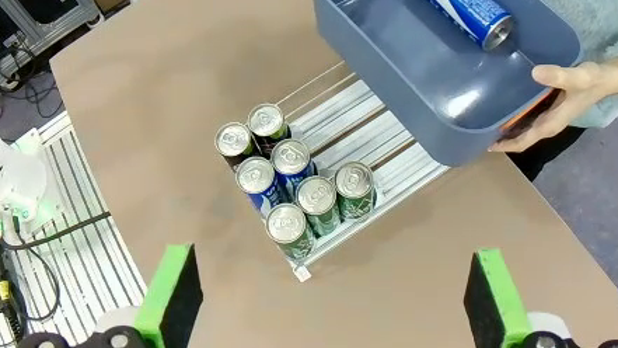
Query: For a person standing opposite the camera and facing it, which side of the green can at (289, 232) is the blue-and-white can at (463, 2) on from their point of view, left or right?
Result: left
Query: If the arm picks up the blue-and-white can at (463, 2) and sets it down on the green can at (289, 232), is its sideways motion in the image leftward?
Result: yes
